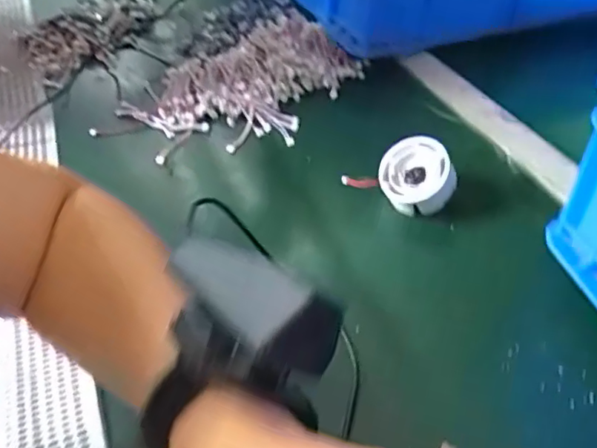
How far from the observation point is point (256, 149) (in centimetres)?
52.9

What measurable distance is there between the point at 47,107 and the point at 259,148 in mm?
230

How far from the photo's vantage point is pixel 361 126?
21.69 inches

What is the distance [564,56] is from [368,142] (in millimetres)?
302

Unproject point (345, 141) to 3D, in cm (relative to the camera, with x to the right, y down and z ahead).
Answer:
(4.4, -7.7, 53.6)

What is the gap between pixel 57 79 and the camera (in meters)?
0.615

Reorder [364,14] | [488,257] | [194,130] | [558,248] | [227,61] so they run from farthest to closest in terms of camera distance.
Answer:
[364,14] → [227,61] → [194,130] → [488,257] → [558,248]

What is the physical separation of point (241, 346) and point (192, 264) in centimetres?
4.6

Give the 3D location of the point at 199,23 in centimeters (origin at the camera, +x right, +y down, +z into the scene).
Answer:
(-12.1, -24.6, 70.3)

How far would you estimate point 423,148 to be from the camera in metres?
0.444

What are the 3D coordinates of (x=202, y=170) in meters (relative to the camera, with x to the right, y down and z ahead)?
(-0.087, -0.048, 0.517)

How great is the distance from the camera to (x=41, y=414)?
0.334 m

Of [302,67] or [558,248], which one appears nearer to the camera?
[558,248]

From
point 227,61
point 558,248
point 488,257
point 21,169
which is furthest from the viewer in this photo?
point 227,61

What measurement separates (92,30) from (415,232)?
18.62 inches

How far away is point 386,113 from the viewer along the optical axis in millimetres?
561

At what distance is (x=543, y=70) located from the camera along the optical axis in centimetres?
68.7

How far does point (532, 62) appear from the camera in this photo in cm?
68.1

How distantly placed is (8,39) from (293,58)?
1.079 ft

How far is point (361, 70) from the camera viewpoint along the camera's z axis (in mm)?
609

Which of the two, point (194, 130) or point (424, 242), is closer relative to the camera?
point (424, 242)

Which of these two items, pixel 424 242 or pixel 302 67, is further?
pixel 302 67

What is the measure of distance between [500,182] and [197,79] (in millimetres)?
327
